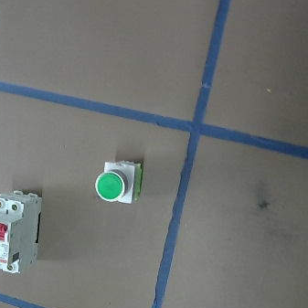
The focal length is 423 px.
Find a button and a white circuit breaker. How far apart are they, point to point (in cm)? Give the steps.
Button: pixel (115, 183), depth ≈ 37.7 cm
White circuit breaker: pixel (11, 231), depth ≈ 41.1 cm
Gap in the image plane ≈ 11.2 cm
Depth gap = 41.1 - 37.7 = 3.4 cm
Distance = sqrt(gap in the image plane^2 + depth gap^2) = sqrt(11.2^2 + 3.4^2) = 11.7 cm
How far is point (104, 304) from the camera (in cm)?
46.5
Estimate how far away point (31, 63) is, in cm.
44.2
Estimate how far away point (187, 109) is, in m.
0.410
